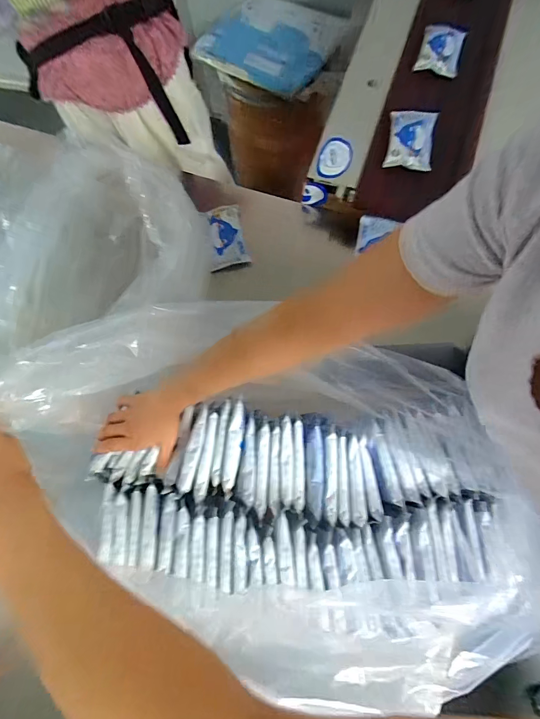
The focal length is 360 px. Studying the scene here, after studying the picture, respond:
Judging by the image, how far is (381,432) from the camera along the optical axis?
0.513 meters

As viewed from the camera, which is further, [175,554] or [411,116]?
[411,116]

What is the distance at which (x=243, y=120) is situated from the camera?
3.864 ft

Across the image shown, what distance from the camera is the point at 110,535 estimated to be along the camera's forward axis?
474 mm

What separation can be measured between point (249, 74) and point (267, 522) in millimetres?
1354

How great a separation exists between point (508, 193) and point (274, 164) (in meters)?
1.330

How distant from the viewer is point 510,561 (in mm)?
414

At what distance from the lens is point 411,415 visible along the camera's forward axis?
50.3 centimetres

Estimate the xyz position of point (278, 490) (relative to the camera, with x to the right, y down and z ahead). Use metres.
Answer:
(0.012, 0.179, 0.489)

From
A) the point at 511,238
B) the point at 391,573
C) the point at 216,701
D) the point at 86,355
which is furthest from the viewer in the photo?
the point at 391,573

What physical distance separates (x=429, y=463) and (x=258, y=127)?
47.30 inches

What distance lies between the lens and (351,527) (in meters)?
0.482

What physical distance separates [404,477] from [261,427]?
0.691 ft

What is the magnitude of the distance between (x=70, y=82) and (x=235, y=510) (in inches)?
34.07

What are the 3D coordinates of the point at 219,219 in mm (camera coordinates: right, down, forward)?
(-109, -302, 772)

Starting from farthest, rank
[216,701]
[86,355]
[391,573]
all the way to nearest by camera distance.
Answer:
[391,573] > [86,355] > [216,701]

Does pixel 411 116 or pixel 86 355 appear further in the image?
pixel 411 116

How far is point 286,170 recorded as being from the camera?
1.398m

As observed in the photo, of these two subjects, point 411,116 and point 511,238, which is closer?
point 511,238

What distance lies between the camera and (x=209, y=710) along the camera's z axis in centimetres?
17.4

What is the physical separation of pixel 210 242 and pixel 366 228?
12.65 inches

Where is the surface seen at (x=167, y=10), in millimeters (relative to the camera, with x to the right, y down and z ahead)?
(-200, -682, 699)

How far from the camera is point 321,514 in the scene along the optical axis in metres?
0.484
